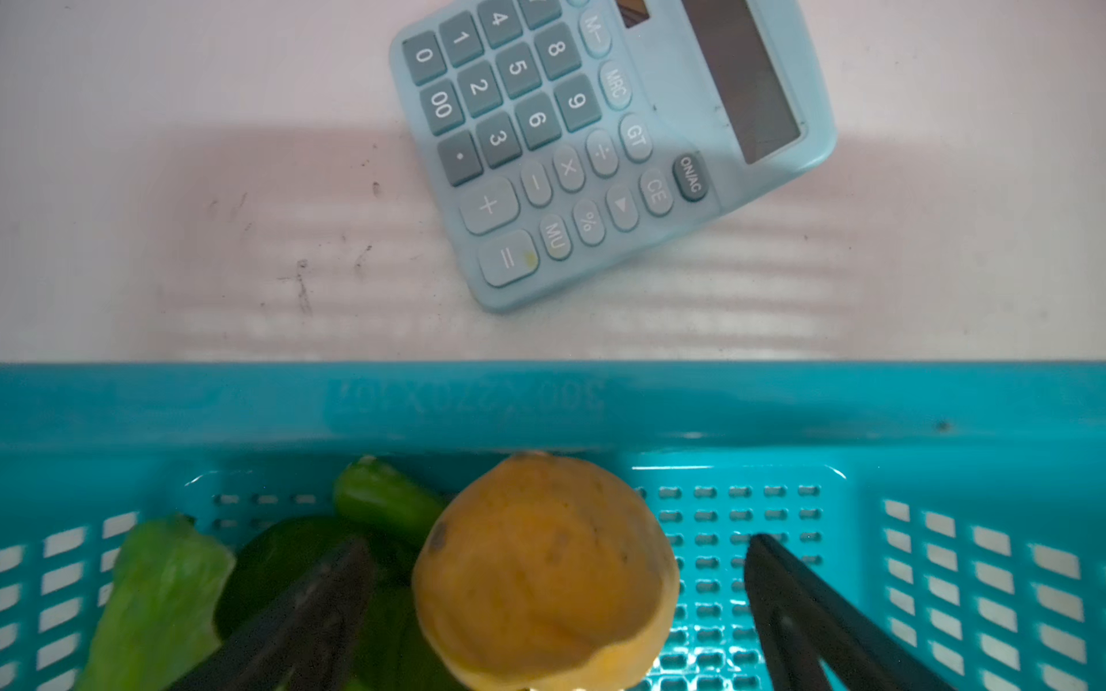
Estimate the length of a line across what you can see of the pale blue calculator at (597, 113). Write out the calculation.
Physical size ~ 14.8 cm
Edges: (428, 173), (809, 39)
Size in pixels = sqrt((809 - 428)**2 + (173 - 39)**2) = 404 px
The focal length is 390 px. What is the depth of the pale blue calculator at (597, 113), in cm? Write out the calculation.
Depth = focal length * physical size / size in pixels = 390 * 14.8 / 404 = 14.3 cm
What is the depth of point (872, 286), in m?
0.176
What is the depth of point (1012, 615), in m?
0.125
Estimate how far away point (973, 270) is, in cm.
17.7
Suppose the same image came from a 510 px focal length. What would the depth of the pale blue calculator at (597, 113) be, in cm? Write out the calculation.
Depth = focal length * physical size / size in pixels = 510 * 14.8 / 404 = 18.7 cm
